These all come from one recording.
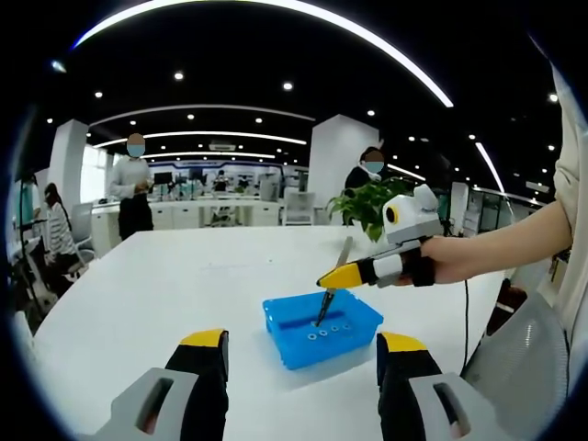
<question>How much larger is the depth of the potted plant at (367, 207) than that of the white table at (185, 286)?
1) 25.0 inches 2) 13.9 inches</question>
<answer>2</answer>
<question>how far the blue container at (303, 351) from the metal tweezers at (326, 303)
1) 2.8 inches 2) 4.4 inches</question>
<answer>1</answer>
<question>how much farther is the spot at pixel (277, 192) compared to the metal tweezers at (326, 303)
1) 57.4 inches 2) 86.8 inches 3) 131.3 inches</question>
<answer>3</answer>
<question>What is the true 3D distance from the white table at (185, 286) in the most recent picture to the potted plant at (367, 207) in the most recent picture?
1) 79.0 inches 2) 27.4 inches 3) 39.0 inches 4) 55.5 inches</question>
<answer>2</answer>
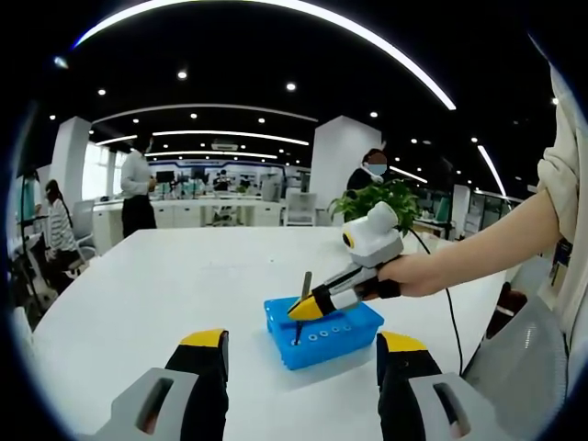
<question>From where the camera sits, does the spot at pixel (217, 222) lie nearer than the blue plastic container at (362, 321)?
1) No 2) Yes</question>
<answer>1</answer>
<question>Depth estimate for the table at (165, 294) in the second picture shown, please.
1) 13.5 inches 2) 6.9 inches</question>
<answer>1</answer>
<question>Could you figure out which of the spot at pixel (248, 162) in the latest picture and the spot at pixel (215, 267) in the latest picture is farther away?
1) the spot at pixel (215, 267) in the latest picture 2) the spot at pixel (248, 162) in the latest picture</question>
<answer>2</answer>
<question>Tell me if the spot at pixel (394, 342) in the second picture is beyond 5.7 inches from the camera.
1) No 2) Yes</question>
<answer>1</answer>
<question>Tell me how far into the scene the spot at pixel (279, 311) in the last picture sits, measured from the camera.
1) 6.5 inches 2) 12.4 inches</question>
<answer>2</answer>
